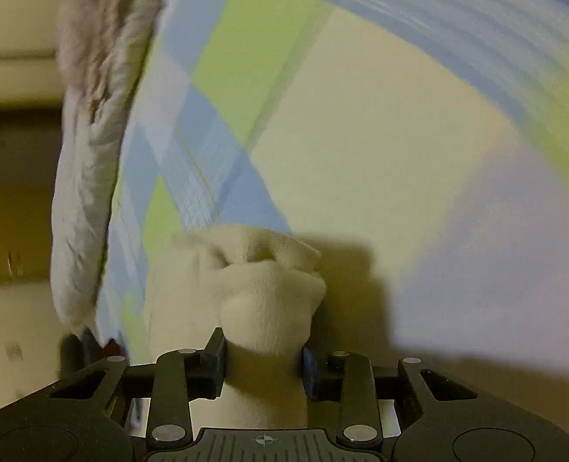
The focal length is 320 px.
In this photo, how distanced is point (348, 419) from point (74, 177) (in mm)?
866

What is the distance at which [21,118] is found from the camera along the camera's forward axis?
178.7 cm

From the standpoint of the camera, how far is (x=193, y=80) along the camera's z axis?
1.184 feet

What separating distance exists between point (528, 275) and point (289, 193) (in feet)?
0.534

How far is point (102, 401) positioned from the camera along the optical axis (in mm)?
58

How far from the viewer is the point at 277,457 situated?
1.91 inches

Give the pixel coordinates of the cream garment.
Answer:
[265,308]

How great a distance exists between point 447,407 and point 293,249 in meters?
0.107

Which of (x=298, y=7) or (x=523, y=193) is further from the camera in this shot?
(x=298, y=7)

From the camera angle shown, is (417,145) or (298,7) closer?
(417,145)

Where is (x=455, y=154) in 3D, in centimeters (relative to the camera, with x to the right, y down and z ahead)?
(8.0, -3.7, 13.6)

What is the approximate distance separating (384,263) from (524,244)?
0.077 metres

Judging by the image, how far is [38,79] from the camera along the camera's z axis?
1.500 m

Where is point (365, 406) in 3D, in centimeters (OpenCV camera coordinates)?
(1.9, 3.9, 6.5)

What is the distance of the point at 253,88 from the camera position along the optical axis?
26.9 cm

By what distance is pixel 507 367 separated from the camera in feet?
0.371

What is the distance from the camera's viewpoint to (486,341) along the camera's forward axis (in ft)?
0.401
